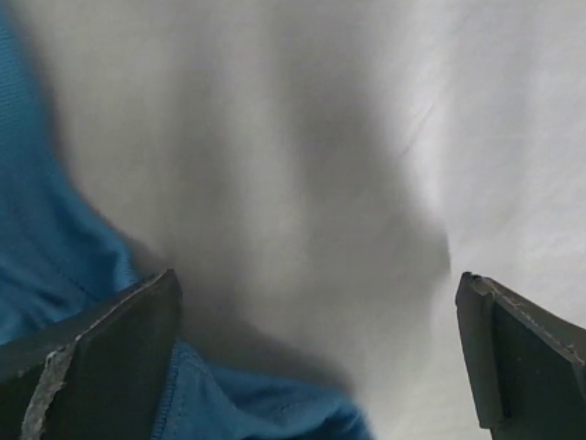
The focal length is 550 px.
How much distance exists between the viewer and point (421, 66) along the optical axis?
0.143 meters

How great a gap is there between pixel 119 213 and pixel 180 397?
52 millimetres

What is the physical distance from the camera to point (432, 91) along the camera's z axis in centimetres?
14.6

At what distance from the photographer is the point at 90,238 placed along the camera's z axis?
14.1cm

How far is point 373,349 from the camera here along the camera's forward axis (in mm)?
168

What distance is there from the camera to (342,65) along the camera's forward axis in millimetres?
142

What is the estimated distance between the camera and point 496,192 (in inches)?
6.14

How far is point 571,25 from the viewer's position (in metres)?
0.143

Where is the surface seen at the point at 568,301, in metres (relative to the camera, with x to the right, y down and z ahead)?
(0.088, 0.026, 0.169)

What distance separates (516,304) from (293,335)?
70 millimetres

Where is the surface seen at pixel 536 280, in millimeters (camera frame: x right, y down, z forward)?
(76, 19, 166)

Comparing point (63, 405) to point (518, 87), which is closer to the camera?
point (63, 405)

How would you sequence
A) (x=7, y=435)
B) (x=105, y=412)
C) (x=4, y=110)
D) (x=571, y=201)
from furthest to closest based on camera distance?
(x=571, y=201), (x=4, y=110), (x=105, y=412), (x=7, y=435)

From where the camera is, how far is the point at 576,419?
0.268 feet

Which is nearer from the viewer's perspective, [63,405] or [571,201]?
[63,405]

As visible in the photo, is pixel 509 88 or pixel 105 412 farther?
pixel 509 88

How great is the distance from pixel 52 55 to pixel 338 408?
0.400ft

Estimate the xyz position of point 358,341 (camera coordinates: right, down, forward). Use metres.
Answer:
(0.020, 0.037, 0.167)

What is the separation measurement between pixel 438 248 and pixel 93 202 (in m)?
0.097

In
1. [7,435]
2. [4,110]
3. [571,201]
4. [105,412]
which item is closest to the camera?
[7,435]

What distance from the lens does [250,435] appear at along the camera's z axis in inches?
6.22

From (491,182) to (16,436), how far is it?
0.129m

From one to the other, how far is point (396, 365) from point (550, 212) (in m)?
0.066
